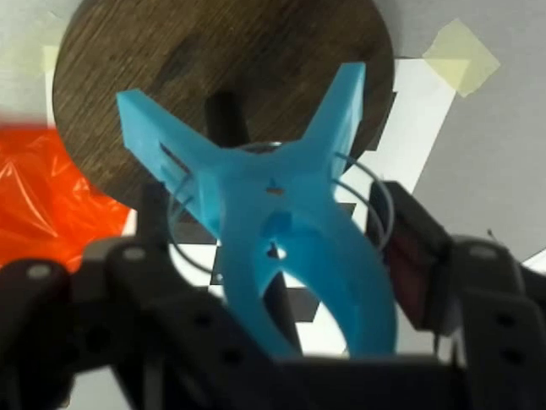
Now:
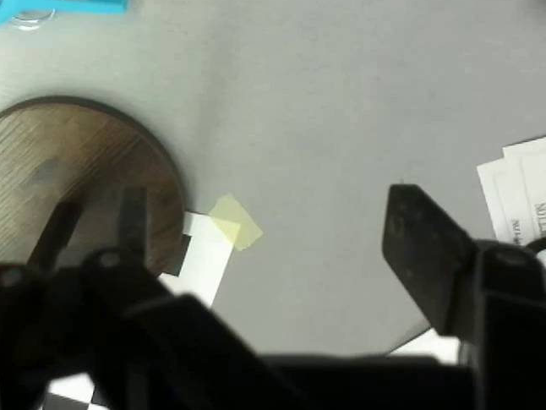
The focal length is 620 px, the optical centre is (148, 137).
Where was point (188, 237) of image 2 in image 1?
[394, 95]
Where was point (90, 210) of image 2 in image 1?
[257, 91]
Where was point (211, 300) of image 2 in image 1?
[415, 174]
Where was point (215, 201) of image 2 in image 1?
[434, 35]
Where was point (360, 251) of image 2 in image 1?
out of view
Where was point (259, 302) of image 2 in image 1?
[482, 159]
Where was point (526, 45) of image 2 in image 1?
out of view
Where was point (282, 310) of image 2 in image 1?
[513, 162]
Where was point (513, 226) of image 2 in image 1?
out of view
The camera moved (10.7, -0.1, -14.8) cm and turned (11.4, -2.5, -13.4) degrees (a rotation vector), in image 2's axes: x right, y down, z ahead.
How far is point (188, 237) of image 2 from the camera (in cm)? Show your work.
Match in image 1: (394, 95)
Lens distortion: small
With the camera's turn undone = (394, 95) rotated by (-11.4, 2.5, 13.4) degrees = (418, 282)
Disparity in x = 418 - 188 = 230 px
Pixels from centre = 418 - 148 = 270 px
Depth = (focal length * move right - pixels from centre * move ahead) / disparity = (620 * 10.7 - 270 * (-14.8)) / 230 = (6634 - (-3996)) / 230 = 10630 / 230 = 46.2 cm
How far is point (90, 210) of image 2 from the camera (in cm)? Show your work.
Match in image 1: (257, 91)
Lens distortion: small
With the camera's turn undone = (257, 91) rotated by (-11.4, 2.5, 13.4) degrees = (279, 244)
Disparity in x = 279 - 90 = 189 px
Pixels from centre = 279 - 148 = 131 px
Depth = (focal length * move right - pixels from centre * move ahead) / disparity = (620 * 10.7 - 131 * (-14.8)) / 189 = (6634 - (-1938.8)) / 189 = 8572.8 / 189 = 45.4 cm
